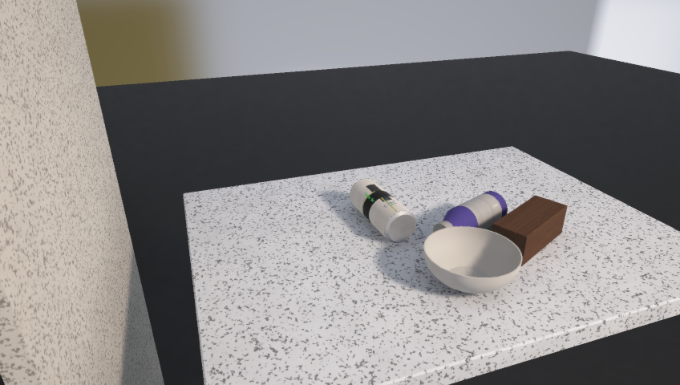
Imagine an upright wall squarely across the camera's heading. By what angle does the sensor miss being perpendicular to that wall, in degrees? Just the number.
64
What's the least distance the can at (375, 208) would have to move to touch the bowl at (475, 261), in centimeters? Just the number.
5.5
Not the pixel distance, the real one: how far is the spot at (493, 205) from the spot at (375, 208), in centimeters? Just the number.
17.9
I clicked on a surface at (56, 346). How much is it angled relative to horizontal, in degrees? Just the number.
90
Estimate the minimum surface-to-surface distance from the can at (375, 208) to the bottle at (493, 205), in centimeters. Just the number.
2.7
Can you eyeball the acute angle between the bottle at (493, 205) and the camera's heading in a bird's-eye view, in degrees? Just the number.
50
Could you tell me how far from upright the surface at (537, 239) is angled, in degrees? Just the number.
0
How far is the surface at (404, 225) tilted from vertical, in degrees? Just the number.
0
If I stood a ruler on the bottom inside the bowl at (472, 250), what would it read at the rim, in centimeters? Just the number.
4.4
